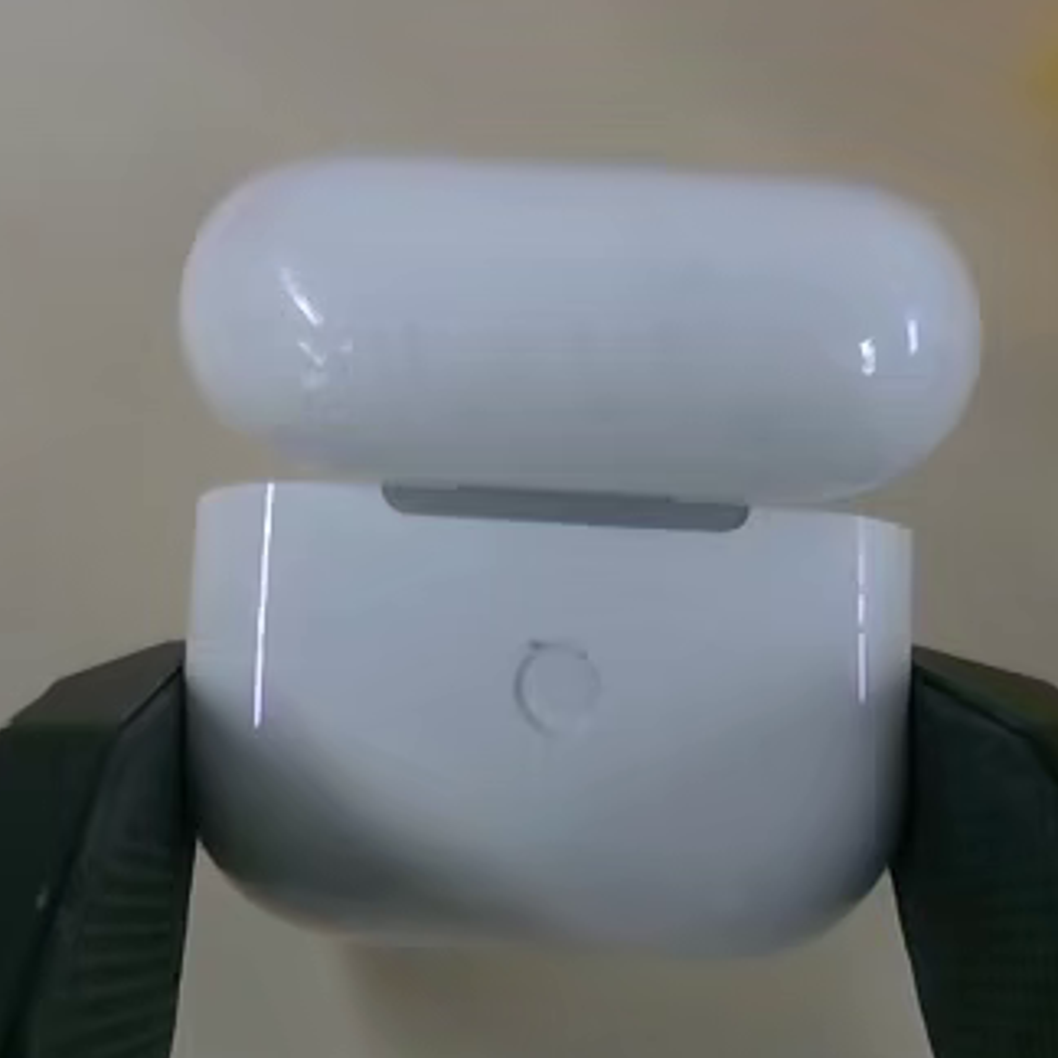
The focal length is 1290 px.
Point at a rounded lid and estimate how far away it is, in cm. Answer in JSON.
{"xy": [579, 331], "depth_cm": 7.8}
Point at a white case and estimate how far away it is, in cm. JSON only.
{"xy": [553, 716], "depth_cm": 8.5}
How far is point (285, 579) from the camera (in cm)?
8.7
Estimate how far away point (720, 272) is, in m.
0.079
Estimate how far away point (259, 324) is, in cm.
7.9
